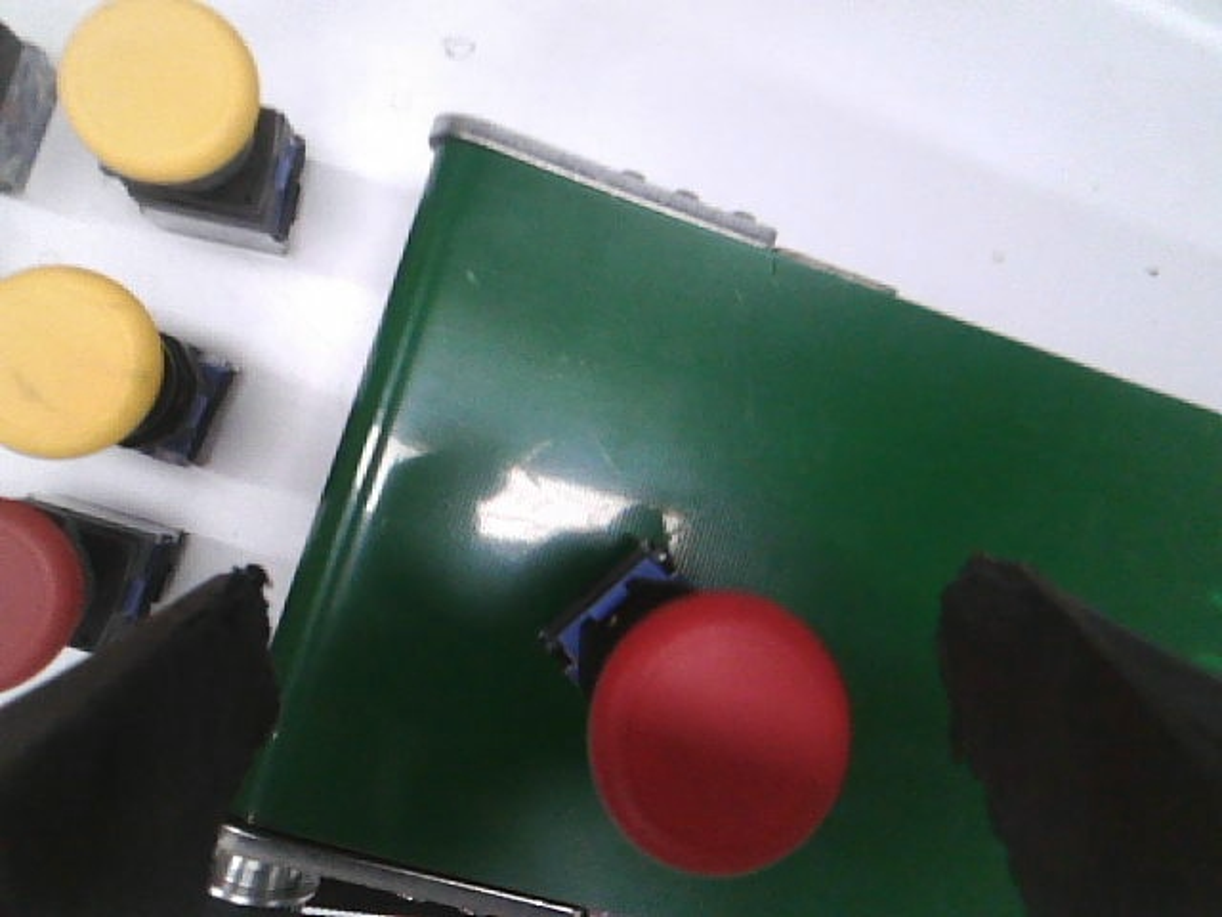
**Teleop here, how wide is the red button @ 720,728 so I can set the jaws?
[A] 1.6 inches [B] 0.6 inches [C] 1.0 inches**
A

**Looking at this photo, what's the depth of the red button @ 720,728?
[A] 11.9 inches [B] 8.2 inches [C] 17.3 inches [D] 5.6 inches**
D

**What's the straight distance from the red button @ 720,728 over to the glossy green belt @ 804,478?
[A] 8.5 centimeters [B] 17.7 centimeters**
A

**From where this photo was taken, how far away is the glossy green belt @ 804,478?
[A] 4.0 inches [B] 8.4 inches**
B

